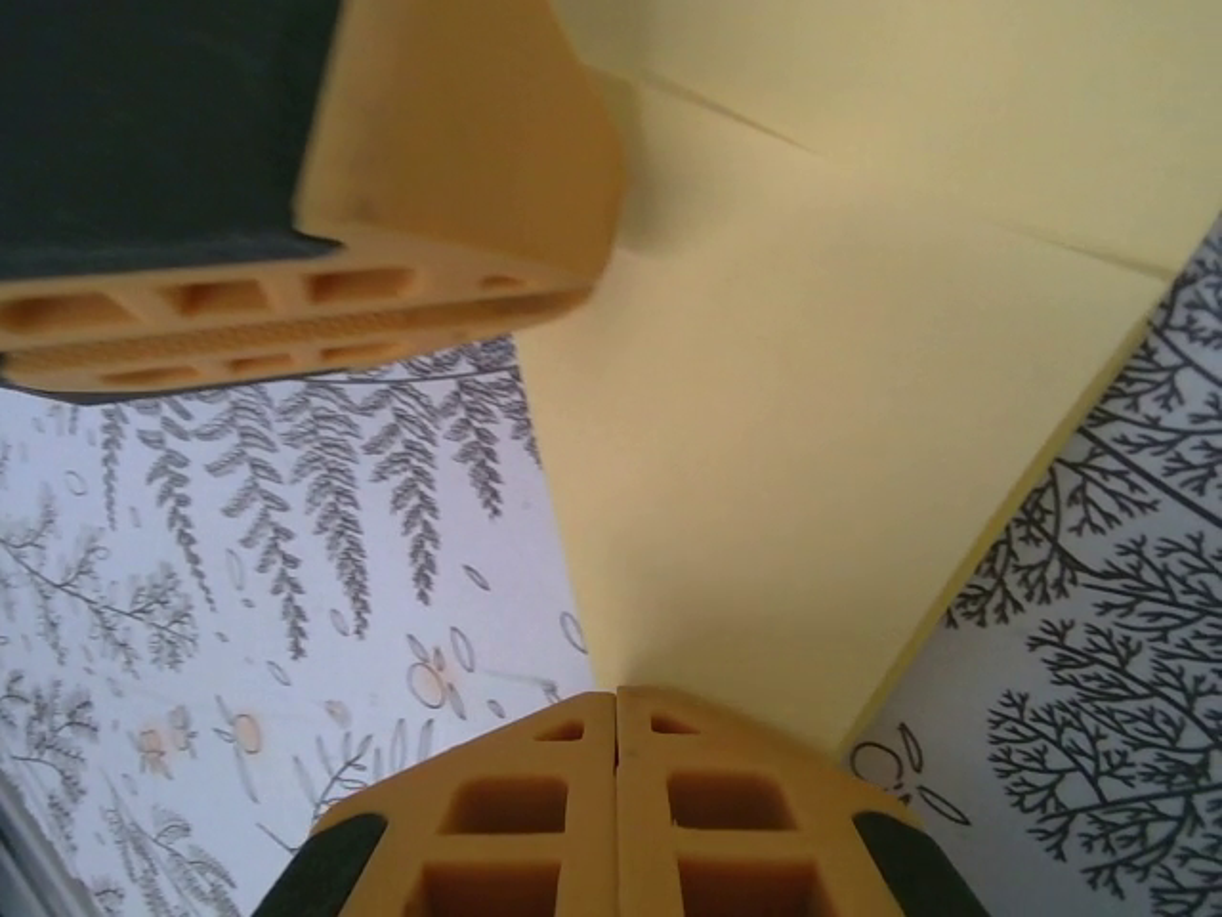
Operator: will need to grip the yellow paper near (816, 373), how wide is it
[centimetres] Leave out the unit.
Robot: 6.0
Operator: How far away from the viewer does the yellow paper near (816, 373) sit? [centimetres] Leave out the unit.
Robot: 7.8
